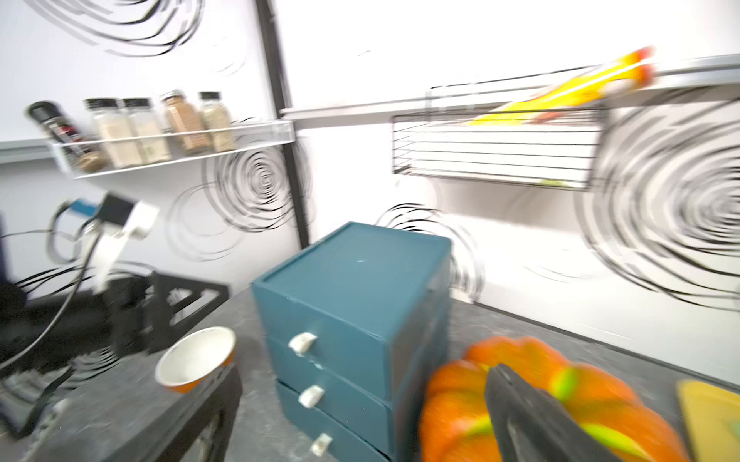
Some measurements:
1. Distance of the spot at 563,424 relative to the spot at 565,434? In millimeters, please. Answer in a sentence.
From the spot at 565,434 to the spot at 563,424 it is 3 mm.
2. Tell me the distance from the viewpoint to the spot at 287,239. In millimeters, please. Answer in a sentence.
The estimated depth of the spot at 287,239 from the camera is 880 mm.
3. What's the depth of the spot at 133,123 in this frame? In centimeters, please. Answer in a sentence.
The camera is separated from the spot at 133,123 by 45.8 cm.
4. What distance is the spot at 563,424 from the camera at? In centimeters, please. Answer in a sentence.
The camera sees the spot at 563,424 at a depth of 6.5 cm.
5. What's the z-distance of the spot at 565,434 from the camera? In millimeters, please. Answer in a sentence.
The distance from the camera to the spot at 565,434 is 63 mm.
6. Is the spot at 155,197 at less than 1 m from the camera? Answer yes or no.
yes
